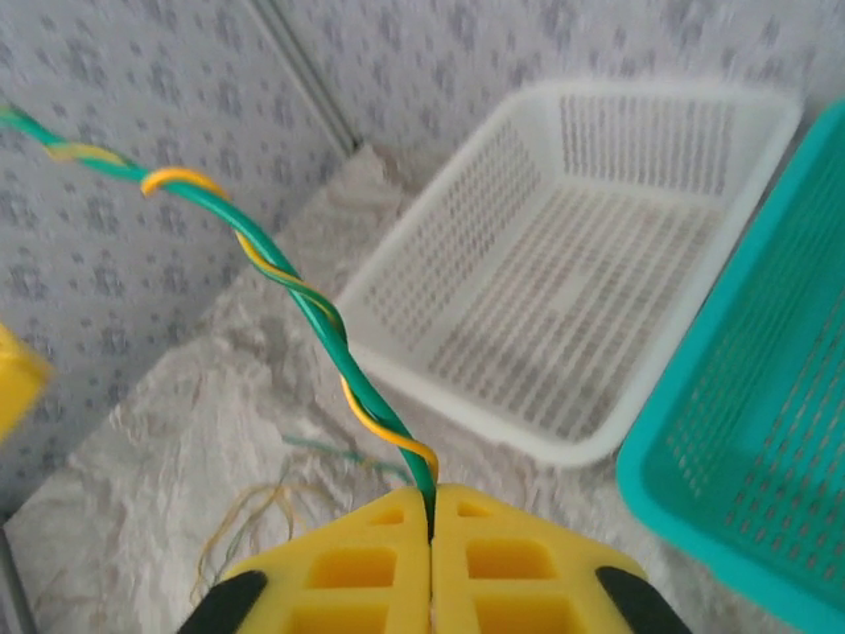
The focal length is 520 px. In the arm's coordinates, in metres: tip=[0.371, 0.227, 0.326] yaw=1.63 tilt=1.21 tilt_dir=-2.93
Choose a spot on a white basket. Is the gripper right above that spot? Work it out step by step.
White basket: at (530, 303)
Going straight down, the gripper lands at: (430, 512)
Gap right in the picture ≈ -0.004 m
Gap up in the picture ≈ 0.302 m
Picture right, in the arm's axes = (cos(yaw), sin(yaw)) = (cos(1.63), sin(1.63)) = (-0.059, 0.998)
Picture up, in the arm's axes = (-sin(yaw), cos(yaw)) = (-0.998, -0.059)
Move = gap right · picture right + gap up · picture up = -0.004 · (-0.059, 0.998) + 0.302 · (-0.998, -0.059) = (-0.301, -0.022) m
New position = tip + move = (0.371, 0.227) + (-0.301, -0.022) = (0.070, 0.205) m
Length of the move = √((-0.301)² + (-0.022)²) = 0.302 m
Lined up (within 0.02 m)? 0.302 ≥ 0.02, so no
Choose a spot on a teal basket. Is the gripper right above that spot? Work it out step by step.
Teal basket: at (732, 458)
Going straight down, the gripper lands at: (430, 512)
Gap right in the picture ≈ 0.106 m
Gap up in the picture ≈ 0.122 m
Picture right, in the arm's axes = (cos(yaw), sin(yaw)) = (cos(1.63), sin(1.63)) = (-0.059, 0.998)
Picture up, in the arm's axes = (-sin(yaw), cos(yaw)) = (-0.998, -0.059)
Move = gap right · picture right + gap up · picture up = 0.106 · (-0.059, 0.998) + 0.122 · (-0.998, -0.059) = (-0.128, 0.099) m
New position = tip + move = (0.371, 0.227) + (-0.128, 0.099) = (0.243, 0.326) m
Length of the move = √((-0.128)² + 0.099²) = 0.162 m
Lined up (within 0.02 m)? 0.162 ≥ 0.02, so no
